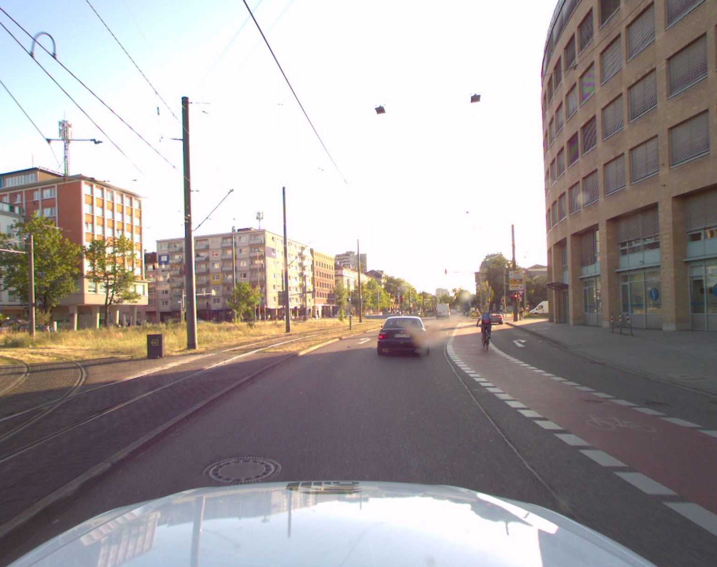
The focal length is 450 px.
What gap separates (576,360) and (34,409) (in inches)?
579

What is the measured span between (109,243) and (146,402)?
69962 mm

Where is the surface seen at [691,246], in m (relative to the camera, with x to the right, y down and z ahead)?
(16.59, -1.72, 24.57)

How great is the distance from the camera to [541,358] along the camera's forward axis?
15611 mm

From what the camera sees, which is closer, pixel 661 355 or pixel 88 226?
pixel 661 355

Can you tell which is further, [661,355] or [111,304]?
[111,304]

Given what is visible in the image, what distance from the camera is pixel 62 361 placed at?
1597cm

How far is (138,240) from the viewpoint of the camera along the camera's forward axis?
74.4 meters

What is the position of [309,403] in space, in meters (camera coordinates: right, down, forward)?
(-0.87, 2.03, 7.49)

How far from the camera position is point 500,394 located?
8.47 m

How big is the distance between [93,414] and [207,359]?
8453 millimetres

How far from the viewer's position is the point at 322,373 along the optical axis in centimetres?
1134

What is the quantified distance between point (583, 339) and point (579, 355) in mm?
6006

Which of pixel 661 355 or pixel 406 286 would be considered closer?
pixel 661 355

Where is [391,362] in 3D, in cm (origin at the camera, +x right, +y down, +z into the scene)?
(97, 248, 1418)

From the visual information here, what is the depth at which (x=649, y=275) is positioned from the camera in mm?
27666

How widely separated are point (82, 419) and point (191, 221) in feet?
46.9

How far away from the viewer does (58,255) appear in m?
52.6

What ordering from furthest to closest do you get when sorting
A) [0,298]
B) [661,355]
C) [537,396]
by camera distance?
1. [0,298]
2. [661,355]
3. [537,396]

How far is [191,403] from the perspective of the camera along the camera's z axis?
279 inches

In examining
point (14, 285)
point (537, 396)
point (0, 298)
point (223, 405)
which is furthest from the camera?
point (0, 298)

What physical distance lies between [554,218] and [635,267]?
1402cm

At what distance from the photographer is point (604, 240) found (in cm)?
3065
